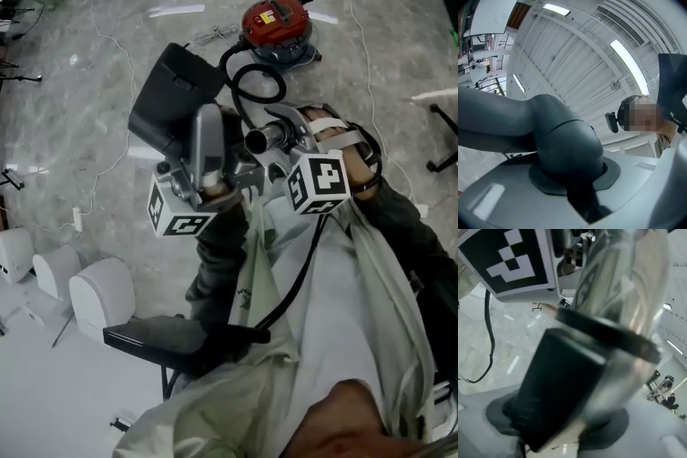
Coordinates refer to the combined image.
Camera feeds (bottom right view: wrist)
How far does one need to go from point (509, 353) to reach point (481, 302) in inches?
35.52

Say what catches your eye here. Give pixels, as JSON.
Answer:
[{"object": "shiny wand", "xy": [626, 290]}]

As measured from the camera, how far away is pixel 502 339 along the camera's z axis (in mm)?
1123

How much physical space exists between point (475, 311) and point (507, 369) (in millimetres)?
1079

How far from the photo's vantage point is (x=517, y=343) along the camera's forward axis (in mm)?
1272

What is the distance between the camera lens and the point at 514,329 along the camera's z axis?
142.2 cm

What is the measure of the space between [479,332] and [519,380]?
963 millimetres

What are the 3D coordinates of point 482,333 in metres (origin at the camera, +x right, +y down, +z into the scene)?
(-1.321, -0.140, 0.909)

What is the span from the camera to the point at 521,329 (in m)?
1.559

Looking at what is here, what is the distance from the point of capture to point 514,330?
1.427 metres

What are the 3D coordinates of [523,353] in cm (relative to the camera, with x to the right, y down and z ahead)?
(-73.9, 15.8, 122.7)

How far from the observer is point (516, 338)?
133.3cm

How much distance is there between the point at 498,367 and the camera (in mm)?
810

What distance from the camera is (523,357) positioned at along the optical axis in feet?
3.846

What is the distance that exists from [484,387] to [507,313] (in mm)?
1686
